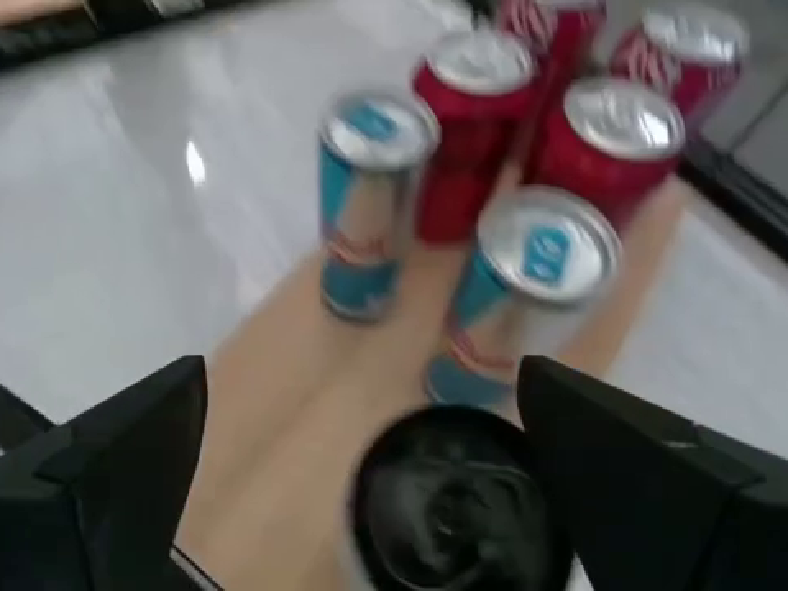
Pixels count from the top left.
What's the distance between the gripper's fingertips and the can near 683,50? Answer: 11.5 inches
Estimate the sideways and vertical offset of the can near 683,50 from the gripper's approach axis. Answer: 7.2 inches right and 3.1 inches up
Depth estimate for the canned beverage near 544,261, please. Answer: 7.7 inches
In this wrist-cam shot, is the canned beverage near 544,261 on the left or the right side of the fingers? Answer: right
